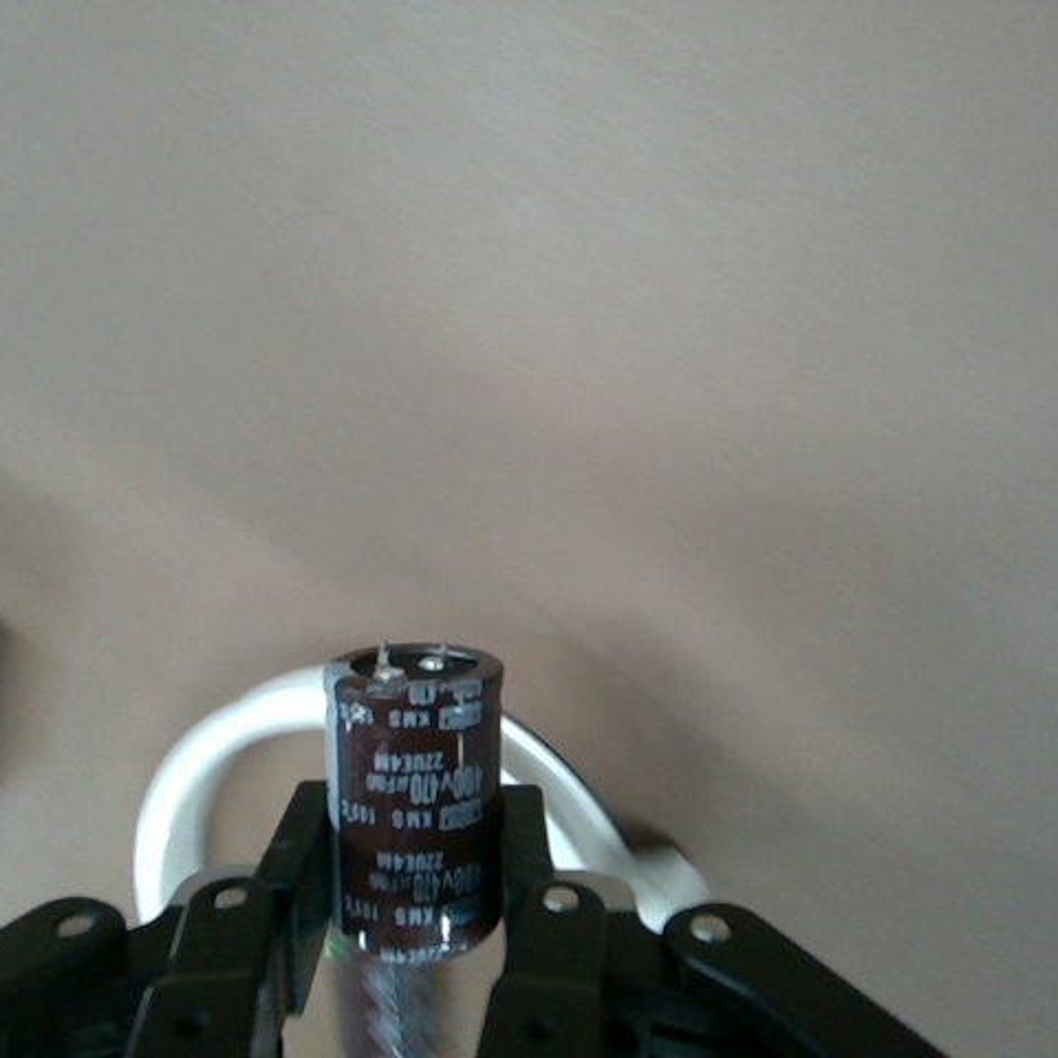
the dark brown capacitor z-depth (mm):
135
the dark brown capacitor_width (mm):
29
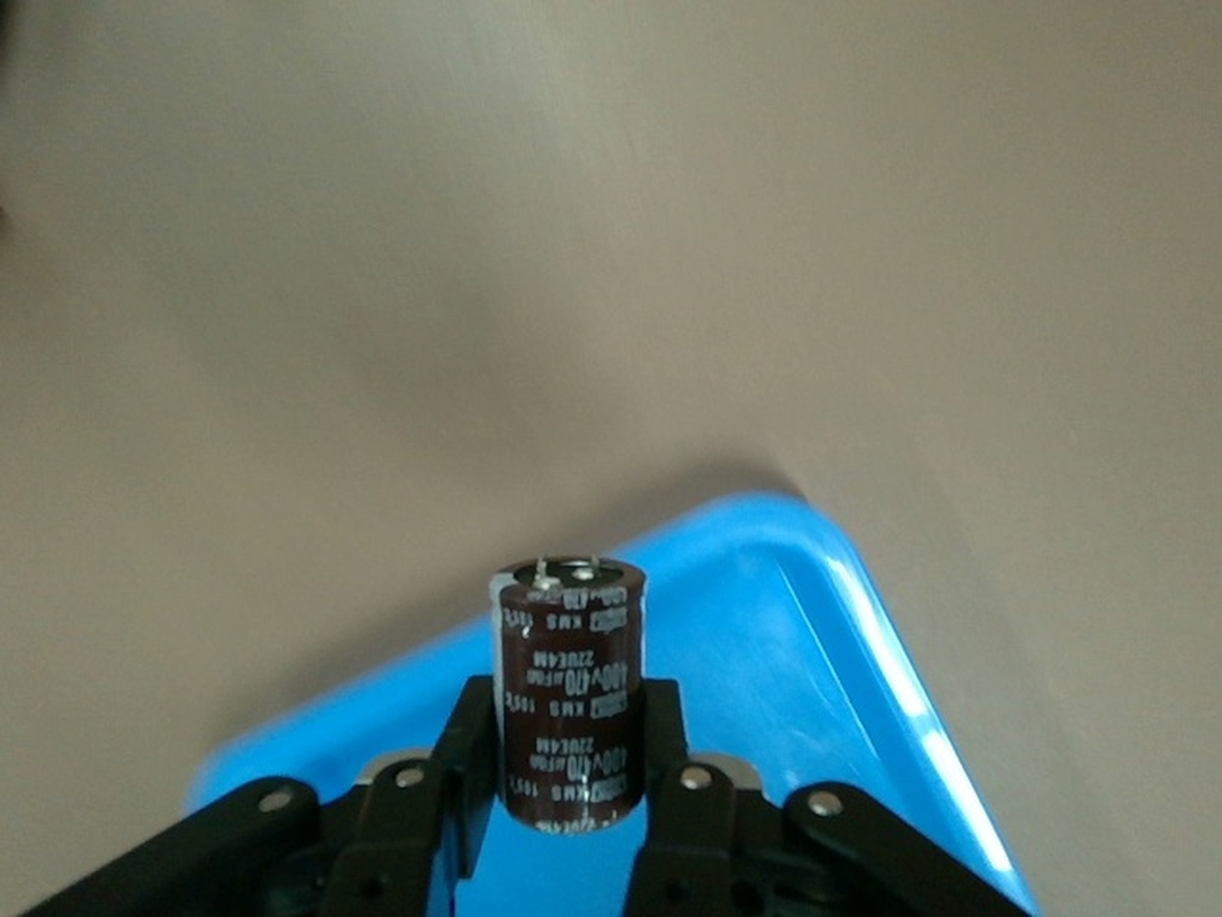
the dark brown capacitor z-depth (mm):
133
